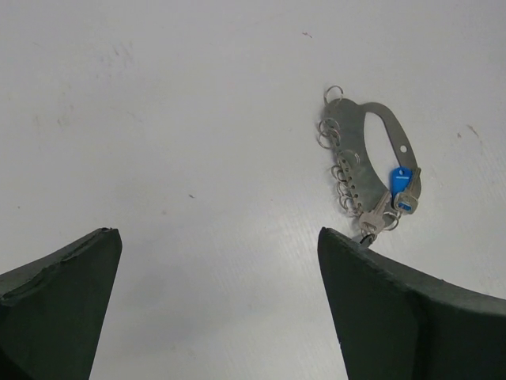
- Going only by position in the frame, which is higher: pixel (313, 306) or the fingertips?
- The fingertips are higher in the frame.
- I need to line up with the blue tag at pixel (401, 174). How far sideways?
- Close to 193 mm right.
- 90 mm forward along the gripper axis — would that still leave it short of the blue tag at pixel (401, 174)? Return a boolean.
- true
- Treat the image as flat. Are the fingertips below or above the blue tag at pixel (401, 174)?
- The fingertips appear below the blue tag at pixel (401, 174) in the image.
